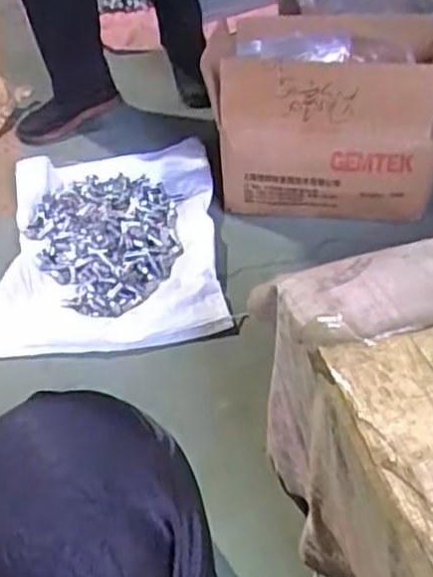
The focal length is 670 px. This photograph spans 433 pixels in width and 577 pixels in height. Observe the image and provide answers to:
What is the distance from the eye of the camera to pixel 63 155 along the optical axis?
1493 mm

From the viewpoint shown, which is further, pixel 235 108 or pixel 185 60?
pixel 185 60

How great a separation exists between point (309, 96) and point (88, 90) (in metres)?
0.672

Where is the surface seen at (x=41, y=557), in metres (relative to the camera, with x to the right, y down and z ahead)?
(-0.074, 0.114, 0.285)

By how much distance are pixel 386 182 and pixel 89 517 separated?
3.030 feet

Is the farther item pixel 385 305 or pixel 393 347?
pixel 385 305

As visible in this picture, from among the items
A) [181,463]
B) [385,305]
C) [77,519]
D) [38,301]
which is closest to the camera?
[77,519]

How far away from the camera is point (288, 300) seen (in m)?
0.580

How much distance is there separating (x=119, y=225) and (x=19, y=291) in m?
0.196

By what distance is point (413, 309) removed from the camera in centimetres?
53.7

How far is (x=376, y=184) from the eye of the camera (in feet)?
3.641

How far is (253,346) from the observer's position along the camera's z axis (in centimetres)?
94.1

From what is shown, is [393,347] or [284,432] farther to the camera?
[284,432]

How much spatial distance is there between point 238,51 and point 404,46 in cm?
32.5

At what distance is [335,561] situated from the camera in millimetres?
611

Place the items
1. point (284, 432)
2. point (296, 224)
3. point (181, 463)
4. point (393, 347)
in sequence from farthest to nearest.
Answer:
point (296, 224) > point (284, 432) > point (393, 347) > point (181, 463)

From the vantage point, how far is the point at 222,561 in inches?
27.49

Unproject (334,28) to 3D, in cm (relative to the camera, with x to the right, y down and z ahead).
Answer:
(21.1, -46.3, 120.0)

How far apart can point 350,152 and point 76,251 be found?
1.552 feet

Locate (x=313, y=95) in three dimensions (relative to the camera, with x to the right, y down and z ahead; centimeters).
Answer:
(15.0, -30.1, 104.9)

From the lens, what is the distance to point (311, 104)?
1058 mm

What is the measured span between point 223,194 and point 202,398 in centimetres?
40.8

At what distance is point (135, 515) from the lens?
30.4cm
